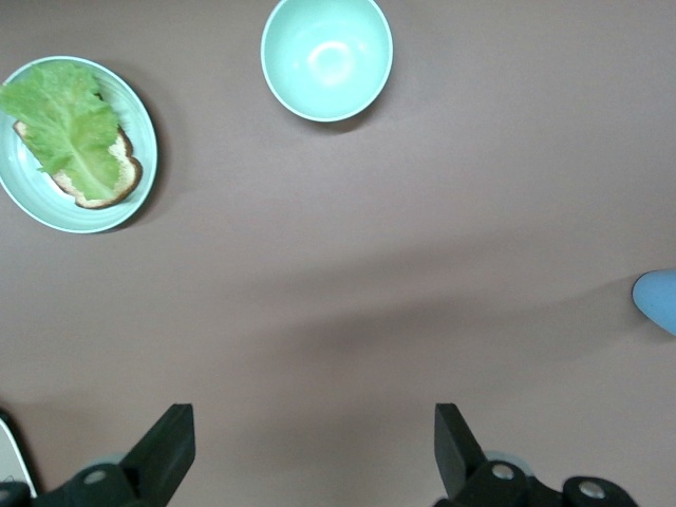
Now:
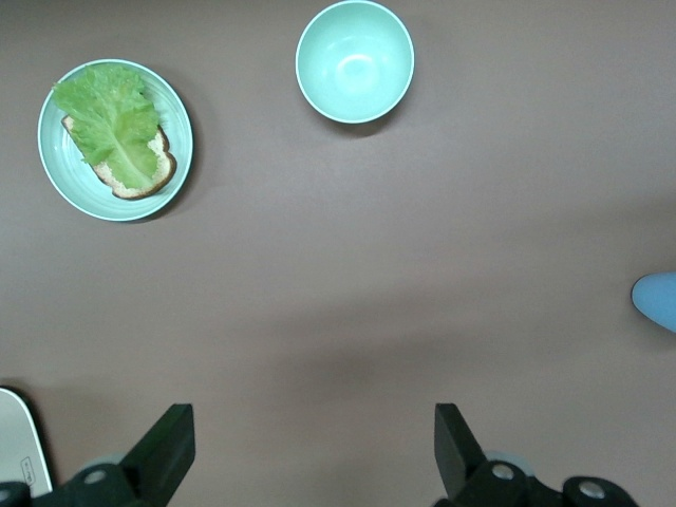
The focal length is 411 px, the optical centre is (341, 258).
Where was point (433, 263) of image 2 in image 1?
[421, 266]
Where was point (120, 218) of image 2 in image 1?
[86, 229]
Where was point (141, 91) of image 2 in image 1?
[95, 91]
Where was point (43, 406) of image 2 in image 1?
[24, 423]
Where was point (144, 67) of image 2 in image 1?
[96, 64]
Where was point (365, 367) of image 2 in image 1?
[353, 374]
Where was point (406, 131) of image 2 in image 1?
[387, 125]
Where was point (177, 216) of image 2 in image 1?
[147, 224]
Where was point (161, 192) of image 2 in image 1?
[127, 200]
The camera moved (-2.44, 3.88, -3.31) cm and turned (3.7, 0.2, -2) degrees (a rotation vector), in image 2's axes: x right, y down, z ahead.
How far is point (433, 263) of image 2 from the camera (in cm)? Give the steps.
Same point in image 1: (421, 266)
Lens distortion: small
Without the rotation = (421, 266) rotated by (-3.7, -0.2, 2) degrees = (419, 295)
Parallax in y = 295 − 263 = 32 px
Pixels from centre = 295 − 258 = 37 px
Depth = (focal length × move down − pixels from centre × move ahead) / parallax = (411 × 3.88 − 37 × (-3.31)) / 32 = (1594.68 − (-122.47)) / 32 = 1717.15 / 32 = 53.7 cm
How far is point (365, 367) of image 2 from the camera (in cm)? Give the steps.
Same point in image 1: (353, 374)
Lens distortion: small
Without the rotation = (353, 374) rotated by (-3.7, -0.2, 2) degrees = (347, 404)
Parallax in y = 404 − 367 = 37 px
Pixels from centre = 404 − 258 = 146 px
Depth = (focal length × move down − pixels from centre × move ahead) / parallax = (411 × 3.88 − 146 × (-3.31)) / 37 = (1594.68 − (-483.26)) / 37 = 2077.94 / 37 = 56.2 cm
